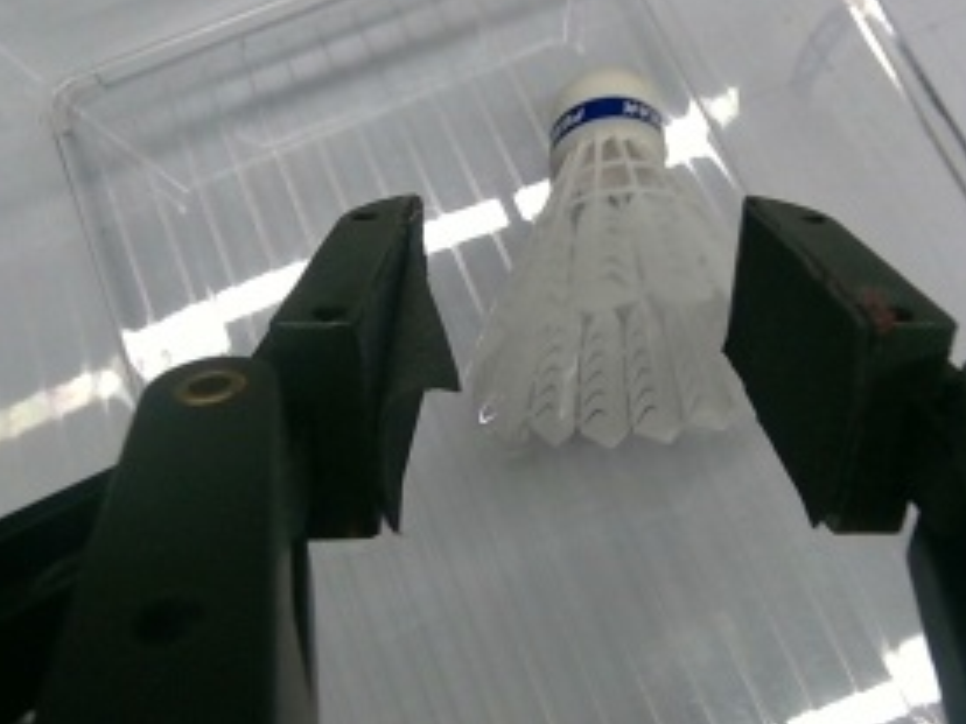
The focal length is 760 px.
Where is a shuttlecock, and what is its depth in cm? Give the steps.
Pixel: (600, 368)
Opposite edges: (584, 79), (609, 445)
Size in pixels = √((609 - 584)² + (445 - 79)²) = 367 px
Real size ≈ 8.0 cm
Distance from the camera = focal length × real size / size in pixels = 760 × 8.0 / 367 = 16.6 cm
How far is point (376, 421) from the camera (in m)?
0.086
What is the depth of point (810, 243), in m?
0.095
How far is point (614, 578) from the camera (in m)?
0.165
